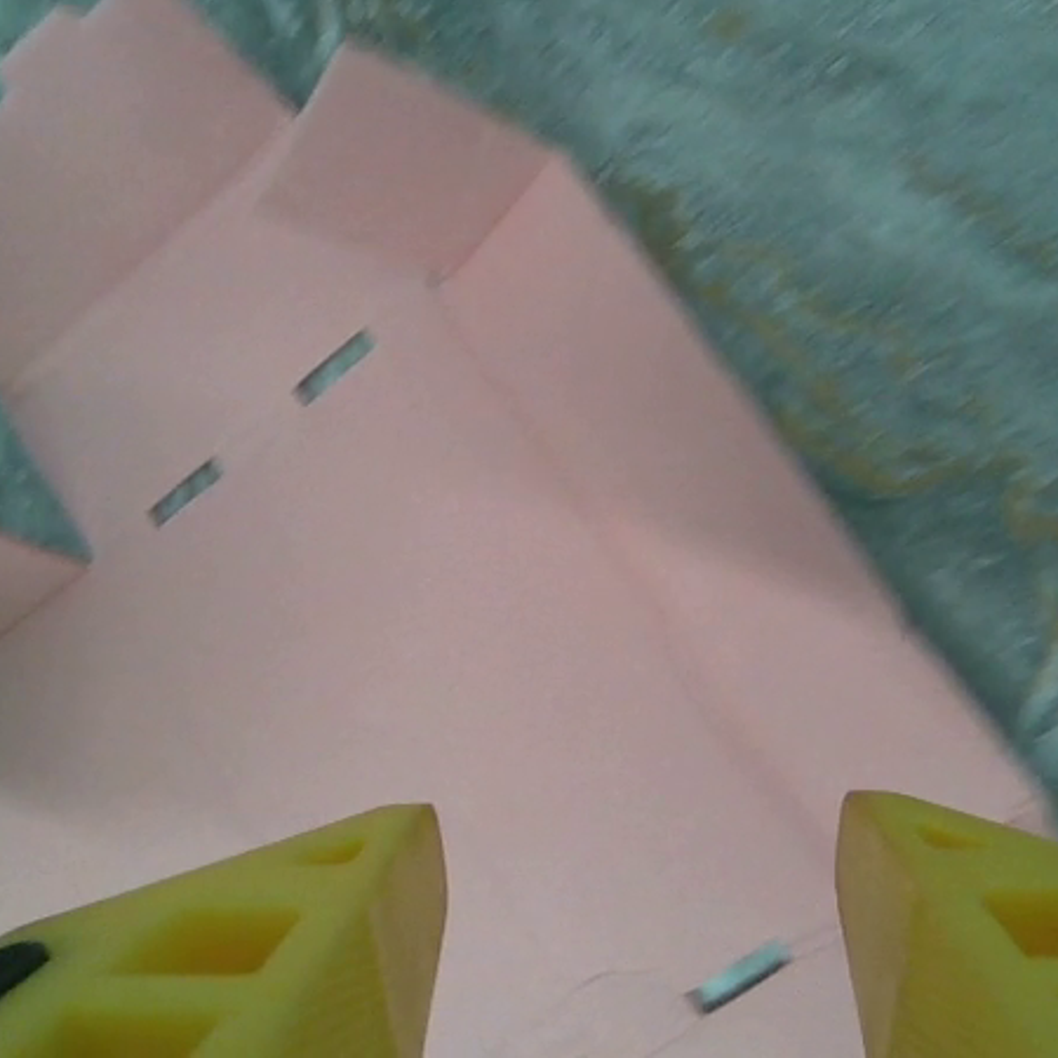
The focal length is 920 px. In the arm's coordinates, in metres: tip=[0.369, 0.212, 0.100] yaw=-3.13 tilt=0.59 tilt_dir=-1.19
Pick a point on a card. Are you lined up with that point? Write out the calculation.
Card: pixel (417, 612)
Going straight down, the gripper lands at: (741, 723)
Offset right in the picture ≈ -0.066 m
Offset up in the picture ≈ 0.023 m
Picture right, in the arm's axes = (cos(yaw), sin(yaw)) = (cos(-3.13), sin(-3.13)) = (-1.000, -0.012)
Picture up, in the arm's axes = (-sin(yaw), cos(yaw)) = (0.012, -1.000)
Move = offset right * picture right + offset up * picture up = -0.066 * (-1.000, -0.012) + 0.023 * (0.012, -1.000) = (0.066, -0.022) m
New position = tip + move = (0.369, 0.212) + (0.066, -0.022) = (0.435, 0.190) m
Distance to move = sqrt(0.066^2 + (-0.022)^2) = 0.070 m
Lined up (within 0.02 m)? 0.070 >= 0.02, so no
